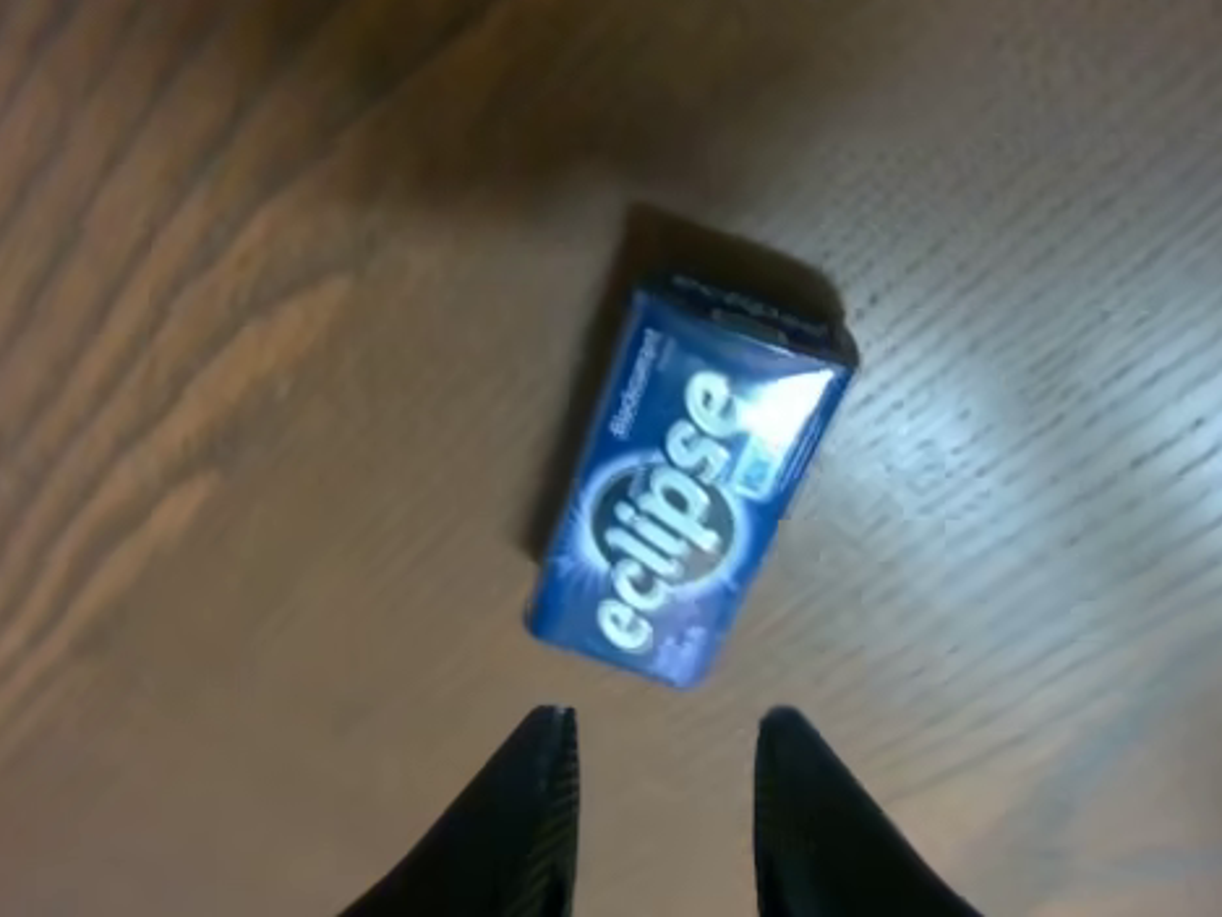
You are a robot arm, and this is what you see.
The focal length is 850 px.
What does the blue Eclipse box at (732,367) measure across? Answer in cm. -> Approximately 3.7cm.
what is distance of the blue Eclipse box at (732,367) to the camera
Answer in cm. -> The depth is 13.8cm.
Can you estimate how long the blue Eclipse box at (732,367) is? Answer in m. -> Roughly 0.077m at its longest.
